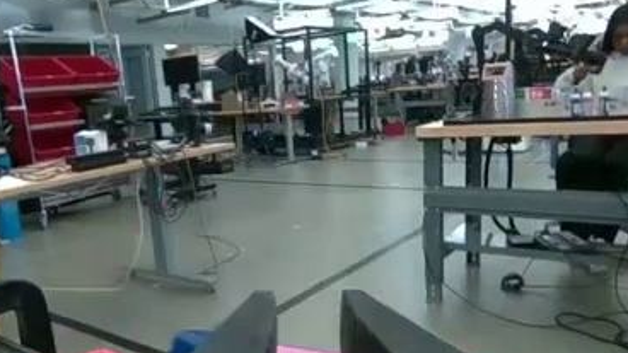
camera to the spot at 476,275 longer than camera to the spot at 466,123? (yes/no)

Yes.

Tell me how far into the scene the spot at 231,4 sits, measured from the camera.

6.03 meters.

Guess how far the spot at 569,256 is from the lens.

2.42 meters.

